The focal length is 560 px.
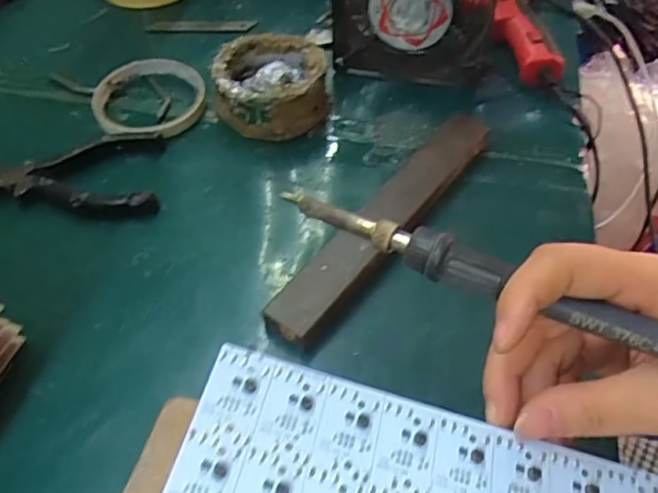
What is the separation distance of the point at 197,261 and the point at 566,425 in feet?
0.748

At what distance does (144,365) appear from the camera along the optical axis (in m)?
0.302

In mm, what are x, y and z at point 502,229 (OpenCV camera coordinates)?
(115, -11, 371)

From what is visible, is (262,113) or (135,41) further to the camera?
(135,41)

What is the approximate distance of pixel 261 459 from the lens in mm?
188

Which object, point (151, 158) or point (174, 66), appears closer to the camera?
point (151, 158)

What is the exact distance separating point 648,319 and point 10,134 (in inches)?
17.61

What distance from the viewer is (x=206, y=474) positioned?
0.182 m

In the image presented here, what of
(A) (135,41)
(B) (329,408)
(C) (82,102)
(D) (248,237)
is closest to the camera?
(B) (329,408)

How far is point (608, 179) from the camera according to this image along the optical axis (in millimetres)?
692

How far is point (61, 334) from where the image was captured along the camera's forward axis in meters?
0.313

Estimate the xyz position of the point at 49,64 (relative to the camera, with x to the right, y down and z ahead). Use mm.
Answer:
(-235, -152, 470)

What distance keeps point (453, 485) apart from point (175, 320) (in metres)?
0.186

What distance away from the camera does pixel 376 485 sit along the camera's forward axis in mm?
190

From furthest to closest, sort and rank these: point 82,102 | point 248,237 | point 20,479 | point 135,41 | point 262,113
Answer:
point 135,41 → point 82,102 → point 262,113 → point 248,237 → point 20,479

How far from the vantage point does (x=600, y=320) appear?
20.0 cm

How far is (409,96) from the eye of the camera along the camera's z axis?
0.443m

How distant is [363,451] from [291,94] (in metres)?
0.262

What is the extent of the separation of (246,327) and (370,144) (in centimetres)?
16.8

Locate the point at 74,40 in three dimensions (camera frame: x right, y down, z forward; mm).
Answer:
(-225, -182, 496)

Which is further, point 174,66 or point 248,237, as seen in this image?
point 174,66

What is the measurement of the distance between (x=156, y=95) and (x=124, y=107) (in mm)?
27

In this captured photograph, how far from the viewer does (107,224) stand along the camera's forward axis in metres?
0.361
